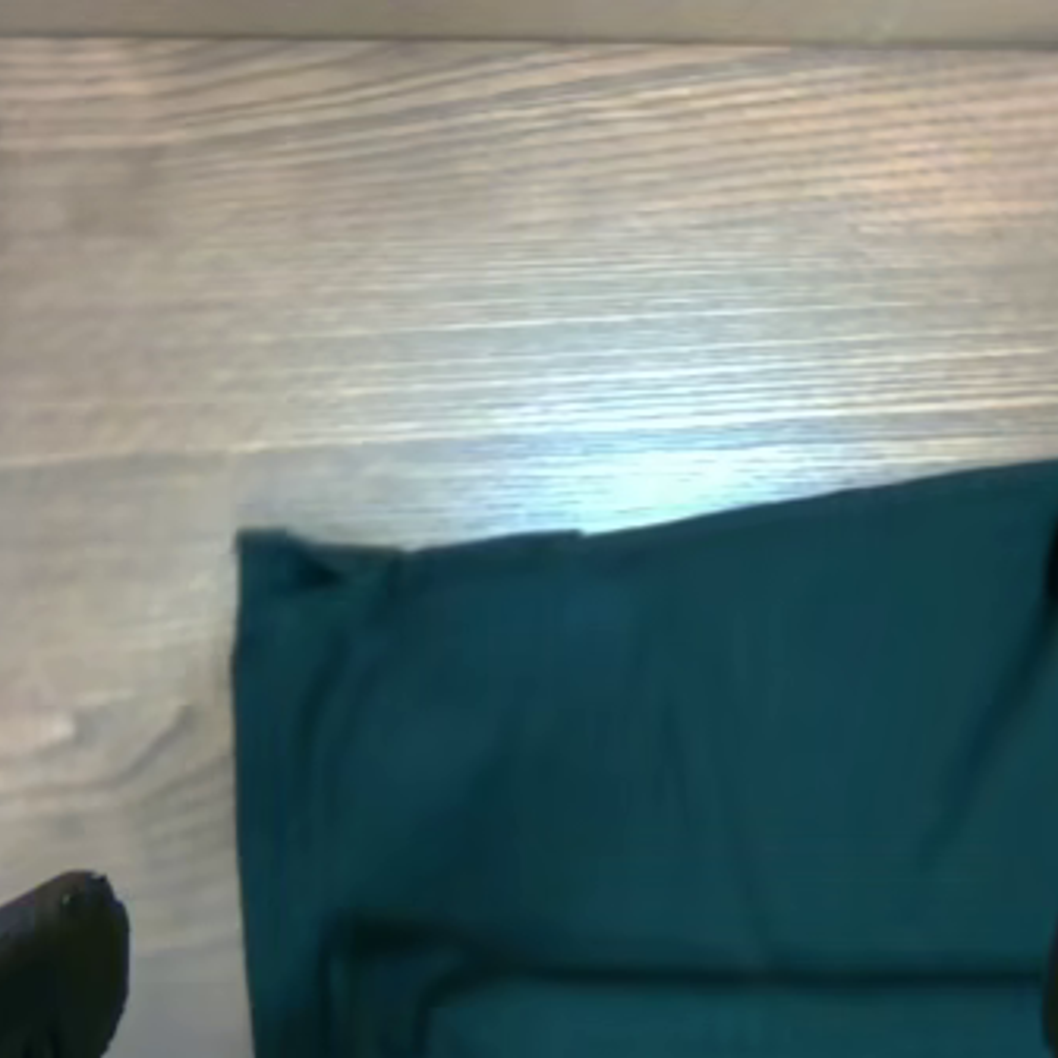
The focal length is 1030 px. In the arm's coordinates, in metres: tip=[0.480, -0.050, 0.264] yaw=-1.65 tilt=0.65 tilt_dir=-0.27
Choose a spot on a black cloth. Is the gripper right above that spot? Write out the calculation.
Black cloth: pixel (697, 782)
Going straight down, the gripper lands at: (477, 799)
Offset right in the picture ≈ 0.079 m
Offset up in the picture ≈ 0.007 m
Picture right, in the arm's axes = (cos(yaw), sin(yaw)) = (cos(-1.65), sin(-1.65)) = (-0.079, -0.997)
Picture up, in the arm's axes = (-sin(yaw), cos(yaw)) = (0.997, -0.079)
Move = offset right × picture right + offset up × picture up = 0.079 × (-0.079, -0.997) + 0.007 × (0.997, -0.079) = (0.001, -0.079) m
New position = tip + move = (0.480, -0.050) + (0.001, -0.079) = (0.481, -0.129) m
Length of the move = √(0.001² + (-0.079)²) = 0.079 m
Lined up (within 0.02 m)? 0.079 ≥ 0.02, so no
